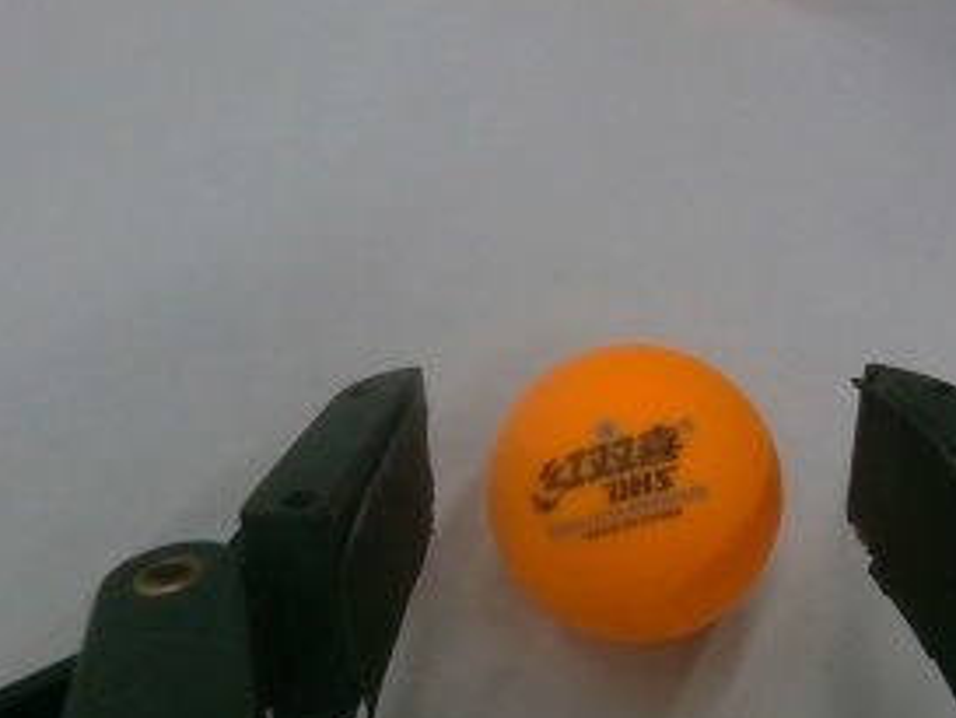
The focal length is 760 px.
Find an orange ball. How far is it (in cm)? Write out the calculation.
Location: (635, 481)
Edges: (531, 389), (739, 597)
Apparent size = sqrt((739 - 531)^2 + (597 - 389)^2) = 294 px
Actual size ≈ 3.7 cm
Distance from the camera = focal length * actual size / apparent size = 760 * 3.7 / 294 = 9.6 cm
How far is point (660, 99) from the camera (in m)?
0.19
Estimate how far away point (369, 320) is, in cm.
14.3
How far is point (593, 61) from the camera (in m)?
0.20
